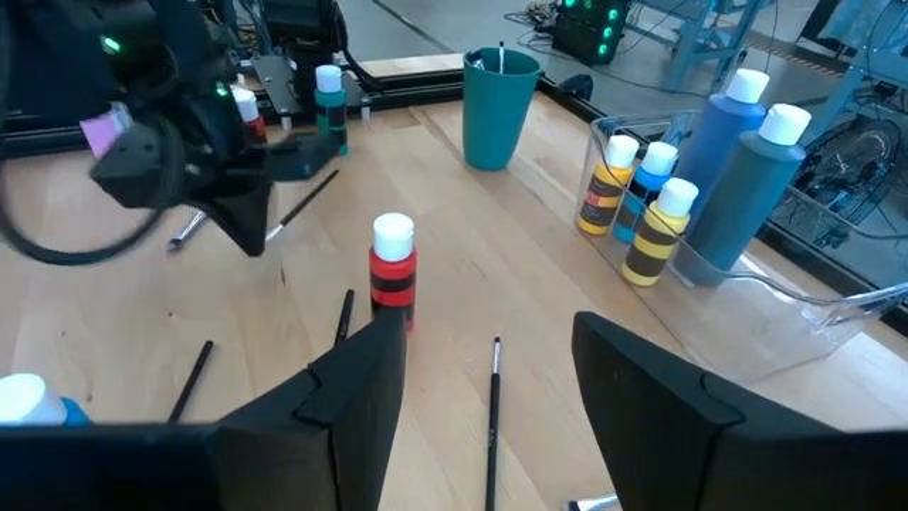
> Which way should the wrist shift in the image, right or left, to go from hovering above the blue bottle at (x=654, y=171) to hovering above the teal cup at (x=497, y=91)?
left
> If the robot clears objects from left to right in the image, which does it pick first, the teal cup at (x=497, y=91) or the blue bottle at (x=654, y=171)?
the teal cup
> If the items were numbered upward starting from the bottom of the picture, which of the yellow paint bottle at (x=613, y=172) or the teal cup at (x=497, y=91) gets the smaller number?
the yellow paint bottle
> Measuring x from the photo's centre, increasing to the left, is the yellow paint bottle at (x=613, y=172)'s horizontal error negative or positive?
negative
